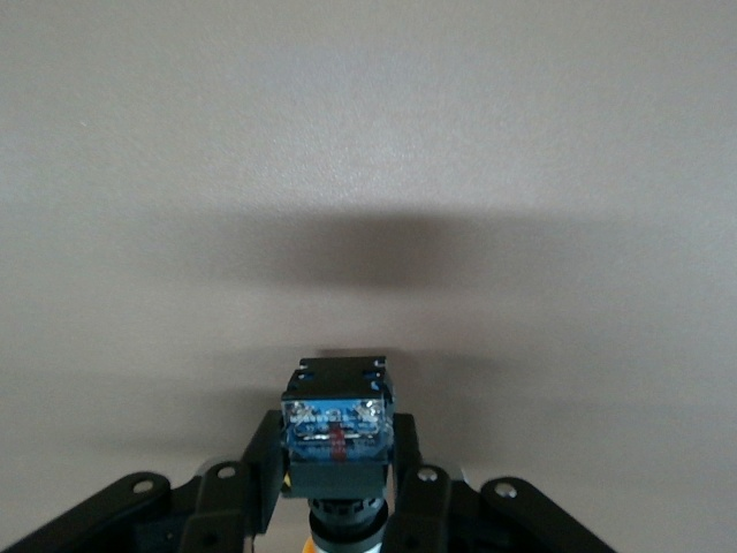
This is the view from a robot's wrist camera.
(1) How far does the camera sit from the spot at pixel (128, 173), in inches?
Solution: 6.8 in
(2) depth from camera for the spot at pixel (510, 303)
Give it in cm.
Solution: 17.5 cm
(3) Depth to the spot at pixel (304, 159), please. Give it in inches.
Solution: 6.7 in
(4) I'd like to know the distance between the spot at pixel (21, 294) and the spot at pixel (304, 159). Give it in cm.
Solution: 13.1 cm
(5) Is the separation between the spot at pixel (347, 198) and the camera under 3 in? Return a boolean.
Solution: False
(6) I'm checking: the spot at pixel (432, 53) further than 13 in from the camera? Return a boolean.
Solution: False
